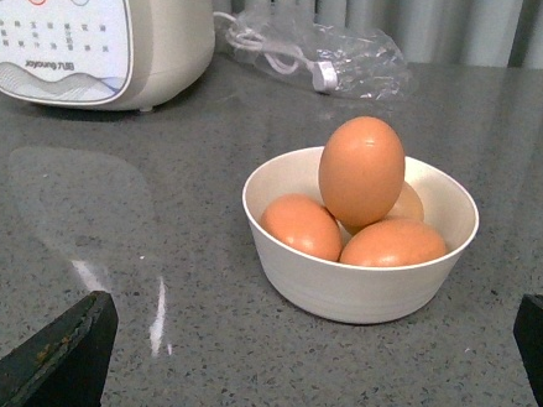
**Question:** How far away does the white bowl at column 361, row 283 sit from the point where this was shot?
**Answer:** 21.1 cm

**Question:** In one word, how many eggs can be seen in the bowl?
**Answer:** Four

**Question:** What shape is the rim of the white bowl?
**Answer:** The rim of the bowl is round.

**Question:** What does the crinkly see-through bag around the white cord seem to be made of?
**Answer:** Clear plastic

